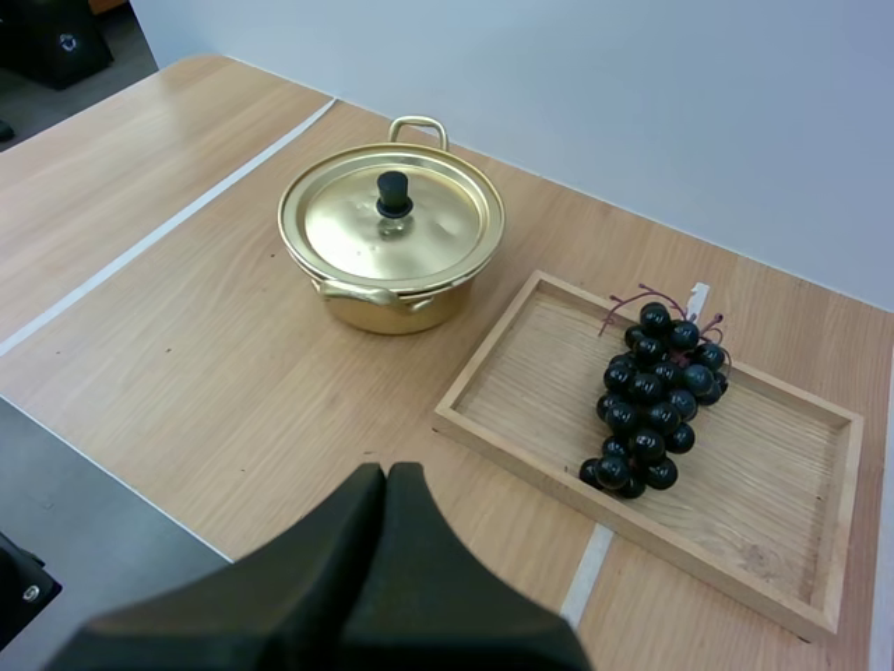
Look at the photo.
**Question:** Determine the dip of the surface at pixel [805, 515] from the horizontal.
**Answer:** Approx. 0°.

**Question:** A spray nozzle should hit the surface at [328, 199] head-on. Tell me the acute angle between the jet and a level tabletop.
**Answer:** Approx. 79°.

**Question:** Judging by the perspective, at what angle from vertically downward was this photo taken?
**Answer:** Approx. 37°.

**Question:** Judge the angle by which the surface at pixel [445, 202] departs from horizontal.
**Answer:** Approx. 12°.

